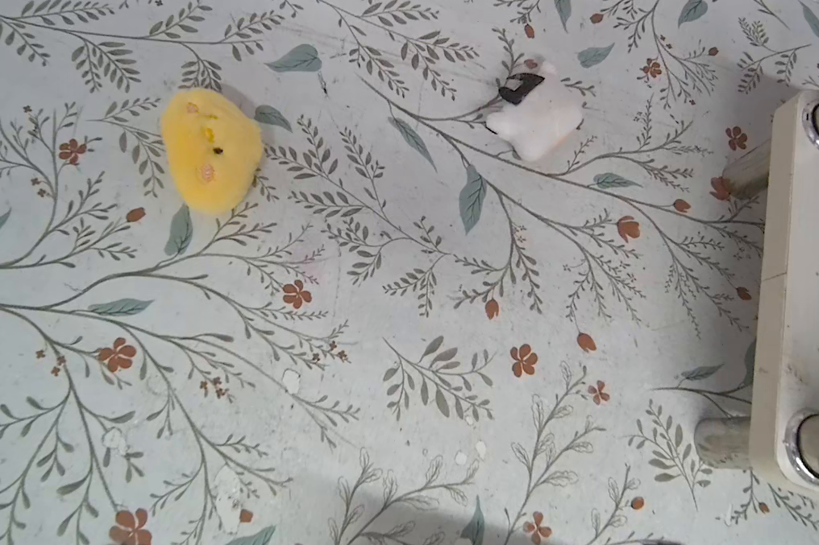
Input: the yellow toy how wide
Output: roughly 1.8 inches
